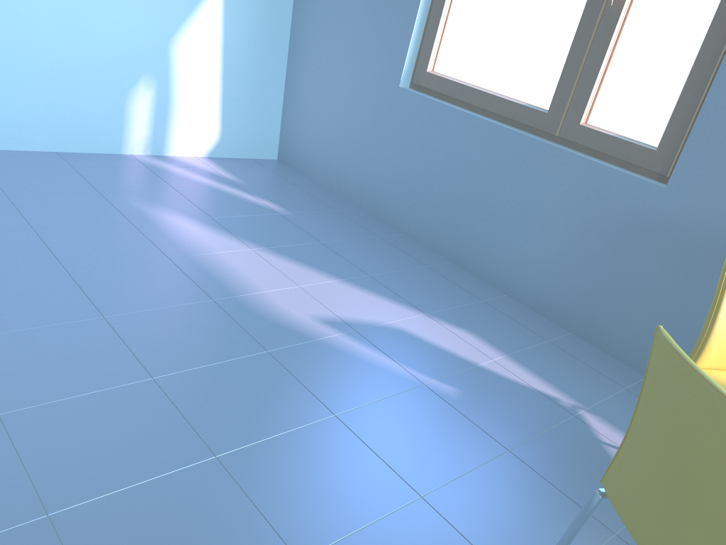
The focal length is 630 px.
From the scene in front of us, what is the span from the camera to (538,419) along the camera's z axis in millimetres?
2045

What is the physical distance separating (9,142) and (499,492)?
284 cm

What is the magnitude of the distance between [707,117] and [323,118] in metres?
2.14

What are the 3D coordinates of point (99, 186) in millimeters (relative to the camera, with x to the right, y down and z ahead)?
(-1247, -408, 2978)

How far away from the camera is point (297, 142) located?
3966 mm

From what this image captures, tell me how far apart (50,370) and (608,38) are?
2340 millimetres

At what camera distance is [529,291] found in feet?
9.38

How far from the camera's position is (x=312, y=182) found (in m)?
3.85

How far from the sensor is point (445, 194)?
315 cm

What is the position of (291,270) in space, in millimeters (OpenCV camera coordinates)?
(-301, -7, 2629)

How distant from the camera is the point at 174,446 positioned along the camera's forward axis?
5.08 ft

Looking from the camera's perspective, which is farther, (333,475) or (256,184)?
(256,184)

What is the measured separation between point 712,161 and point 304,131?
2358 millimetres

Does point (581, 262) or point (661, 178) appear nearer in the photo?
point (661, 178)

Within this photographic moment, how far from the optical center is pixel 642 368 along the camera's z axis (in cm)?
252

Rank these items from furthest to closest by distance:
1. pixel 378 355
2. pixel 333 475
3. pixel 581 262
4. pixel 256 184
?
pixel 256 184 → pixel 581 262 → pixel 378 355 → pixel 333 475

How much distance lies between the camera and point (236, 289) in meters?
2.37

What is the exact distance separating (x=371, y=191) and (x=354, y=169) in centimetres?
18

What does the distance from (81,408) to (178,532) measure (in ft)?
1.53

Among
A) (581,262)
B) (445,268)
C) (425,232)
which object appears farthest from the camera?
(425,232)

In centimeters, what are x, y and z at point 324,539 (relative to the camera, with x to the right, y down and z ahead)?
(-9, 59, 140)

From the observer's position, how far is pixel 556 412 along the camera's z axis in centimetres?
211

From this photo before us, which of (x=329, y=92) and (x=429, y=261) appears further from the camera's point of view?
(x=329, y=92)
